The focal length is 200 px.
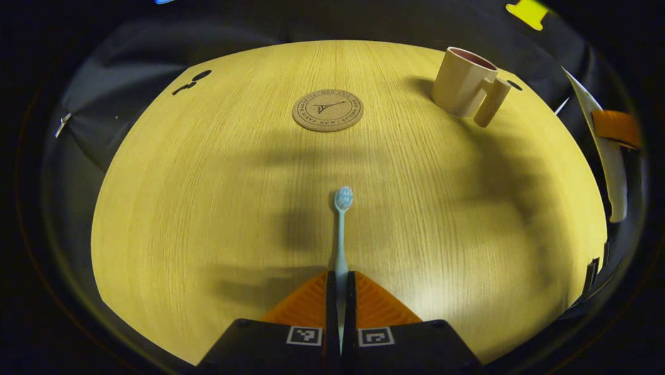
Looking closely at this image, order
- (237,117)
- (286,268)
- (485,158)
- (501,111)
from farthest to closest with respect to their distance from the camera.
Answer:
(501,111), (237,117), (485,158), (286,268)

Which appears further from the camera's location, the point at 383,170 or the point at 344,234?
the point at 383,170

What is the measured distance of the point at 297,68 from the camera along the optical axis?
0.972 feet

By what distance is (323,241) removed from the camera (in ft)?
0.51

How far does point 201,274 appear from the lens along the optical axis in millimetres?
136

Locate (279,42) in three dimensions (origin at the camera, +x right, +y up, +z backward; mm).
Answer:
(-146, 430, -384)

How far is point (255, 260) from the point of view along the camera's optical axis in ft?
0.48

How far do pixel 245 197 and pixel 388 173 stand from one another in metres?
0.14

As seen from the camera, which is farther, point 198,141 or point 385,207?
point 198,141

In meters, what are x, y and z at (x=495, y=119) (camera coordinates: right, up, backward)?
(0.282, 0.135, -0.245)

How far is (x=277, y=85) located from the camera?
0.876 ft

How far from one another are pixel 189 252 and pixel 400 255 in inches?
7.47

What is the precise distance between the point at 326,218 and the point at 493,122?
1.065 ft

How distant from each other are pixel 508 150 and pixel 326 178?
0.889ft

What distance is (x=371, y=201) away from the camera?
171mm

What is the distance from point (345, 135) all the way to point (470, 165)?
149 millimetres

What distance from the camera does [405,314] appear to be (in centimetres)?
7.8

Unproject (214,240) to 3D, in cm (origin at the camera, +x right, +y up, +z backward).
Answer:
(-10.6, -5.3, -15.3)

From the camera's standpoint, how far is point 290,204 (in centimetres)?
17.0

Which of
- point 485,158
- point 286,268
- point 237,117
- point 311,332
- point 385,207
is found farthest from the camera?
point 237,117

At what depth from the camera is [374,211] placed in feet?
0.55

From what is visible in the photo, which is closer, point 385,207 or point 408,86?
point 385,207

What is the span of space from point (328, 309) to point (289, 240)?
78mm
